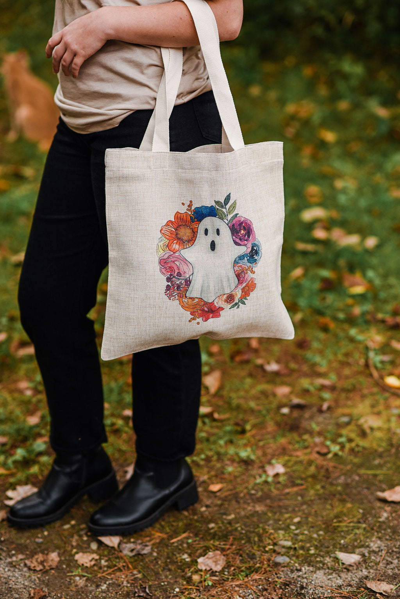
Straight-line distance, pixel (46, 284) to the black leather boot at (66, 487): 0.5 m.
The depth of pixel (154, 460) is 1.8 m.
The estimated depth of the black leather boot at (66, 487) from the camera is 1.9 m.
Seen from the camera, the boot sole at (142, 524) lies at a depth of 1.8 m.
The range from the camera to pixel (94, 451) is 1.9 m.
The range from the camera to the black jeans is 1.7 m.
